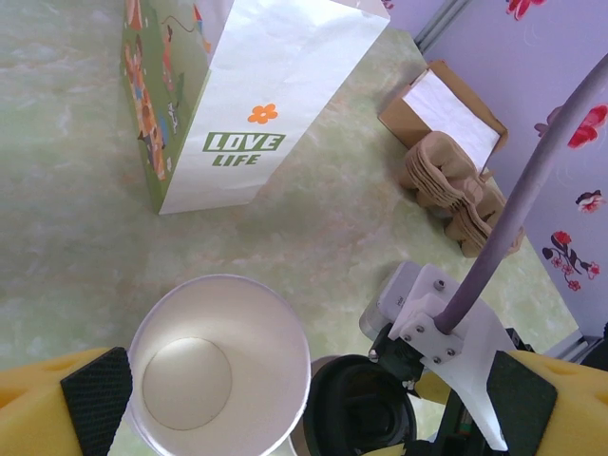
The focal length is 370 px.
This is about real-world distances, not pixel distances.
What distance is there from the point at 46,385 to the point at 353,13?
248 mm

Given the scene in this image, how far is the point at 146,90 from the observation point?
36.4 cm

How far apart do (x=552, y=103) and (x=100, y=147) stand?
766 mm

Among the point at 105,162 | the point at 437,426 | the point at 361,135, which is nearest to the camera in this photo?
the point at 105,162

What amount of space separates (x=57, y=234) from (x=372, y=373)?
0.306m

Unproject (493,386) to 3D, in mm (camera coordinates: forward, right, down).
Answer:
(92, 47, 40)

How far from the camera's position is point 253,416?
21.7 cm

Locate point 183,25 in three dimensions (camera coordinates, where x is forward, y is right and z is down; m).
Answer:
(0.254, -0.083, -0.139)

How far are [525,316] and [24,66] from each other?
764mm

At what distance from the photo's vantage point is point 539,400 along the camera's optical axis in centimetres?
7.5

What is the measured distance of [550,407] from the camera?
0.071m

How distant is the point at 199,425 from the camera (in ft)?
0.822

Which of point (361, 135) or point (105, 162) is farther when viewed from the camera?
point (361, 135)

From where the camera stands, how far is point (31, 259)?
32.7 cm

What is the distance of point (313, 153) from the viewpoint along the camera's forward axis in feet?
1.778

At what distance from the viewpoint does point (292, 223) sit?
472mm

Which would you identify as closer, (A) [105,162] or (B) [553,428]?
(B) [553,428]

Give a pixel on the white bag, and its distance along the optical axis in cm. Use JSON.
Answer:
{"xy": [275, 95], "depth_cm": 28.7}
